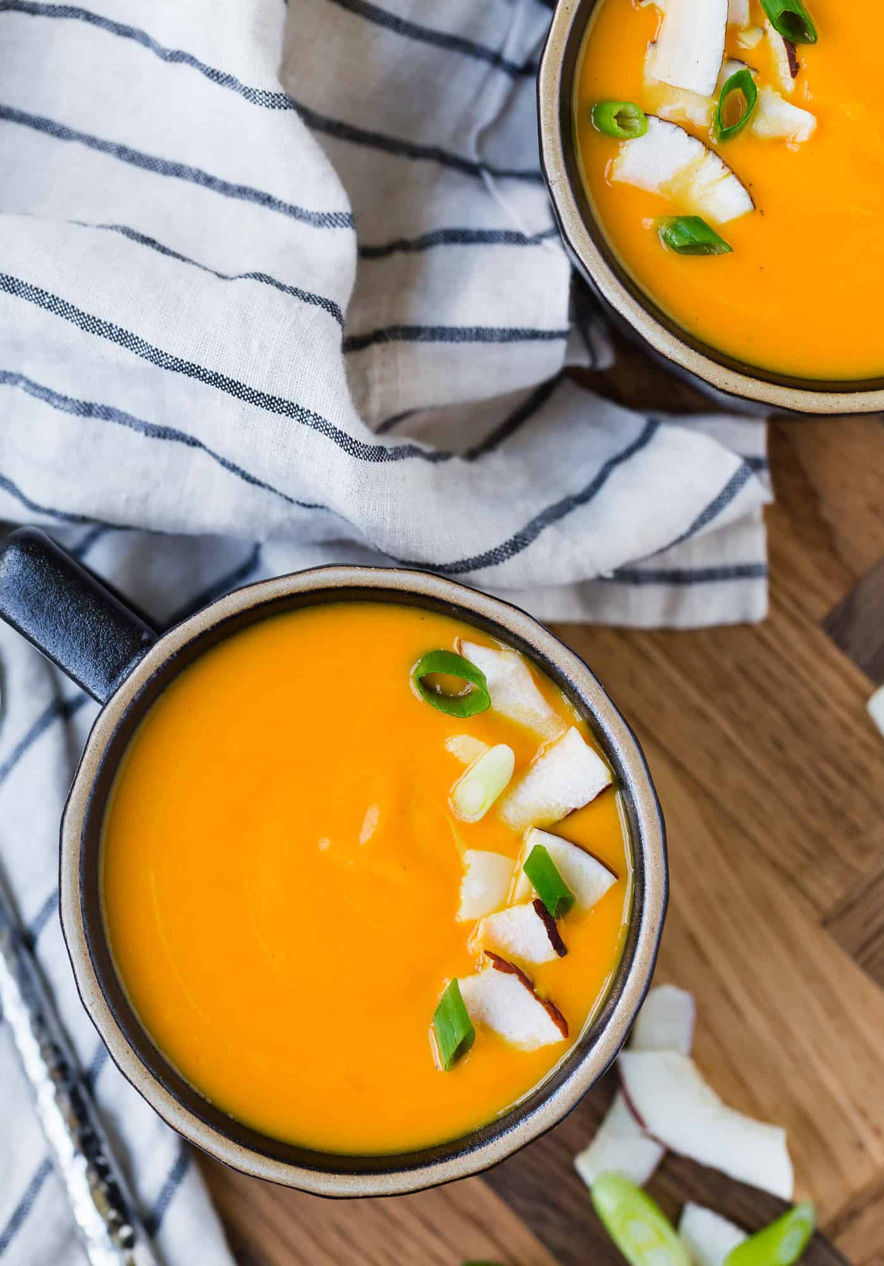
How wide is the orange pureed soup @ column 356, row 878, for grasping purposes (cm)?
9.8
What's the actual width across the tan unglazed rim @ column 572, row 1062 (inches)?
4.4
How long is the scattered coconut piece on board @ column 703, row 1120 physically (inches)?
1.8
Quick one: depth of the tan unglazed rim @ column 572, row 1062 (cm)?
35.4
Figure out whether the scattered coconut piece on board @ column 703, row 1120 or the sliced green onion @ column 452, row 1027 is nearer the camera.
sliced green onion
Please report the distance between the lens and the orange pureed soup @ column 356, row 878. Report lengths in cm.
35.3
